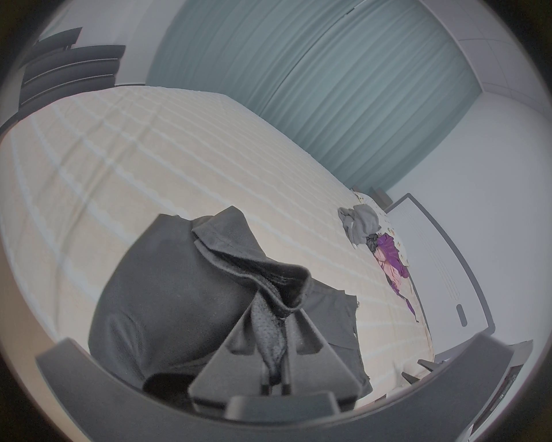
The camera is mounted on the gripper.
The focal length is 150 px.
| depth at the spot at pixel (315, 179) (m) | 0.768 |
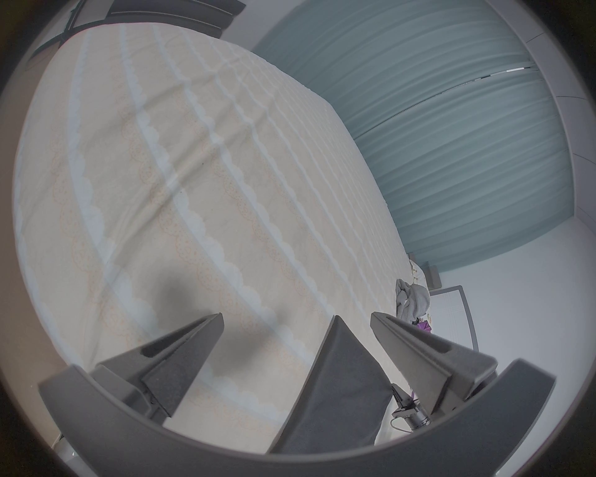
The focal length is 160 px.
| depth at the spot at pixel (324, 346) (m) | 0.191 |
